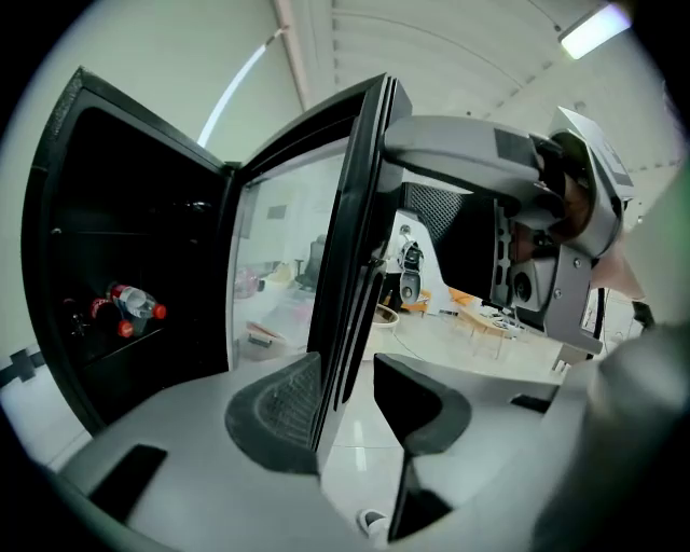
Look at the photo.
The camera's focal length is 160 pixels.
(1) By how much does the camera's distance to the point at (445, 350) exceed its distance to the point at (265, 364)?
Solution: 72.8 inches
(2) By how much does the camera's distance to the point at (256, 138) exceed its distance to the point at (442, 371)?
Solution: 35.5 inches
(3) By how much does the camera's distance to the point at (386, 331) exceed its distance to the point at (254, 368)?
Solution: 56.2 inches
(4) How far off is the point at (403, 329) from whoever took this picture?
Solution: 93.9 inches
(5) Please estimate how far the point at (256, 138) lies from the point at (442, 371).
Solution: 64.3 inches
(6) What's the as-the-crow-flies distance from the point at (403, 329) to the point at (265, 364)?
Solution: 102.8 inches
